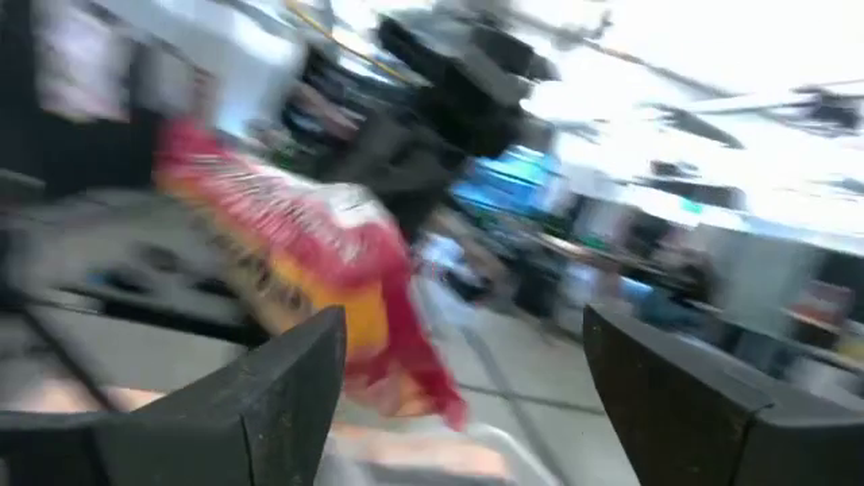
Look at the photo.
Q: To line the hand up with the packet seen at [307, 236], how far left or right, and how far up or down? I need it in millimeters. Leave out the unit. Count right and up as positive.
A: (-50, +9)
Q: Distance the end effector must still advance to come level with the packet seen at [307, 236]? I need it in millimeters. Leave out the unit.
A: 37
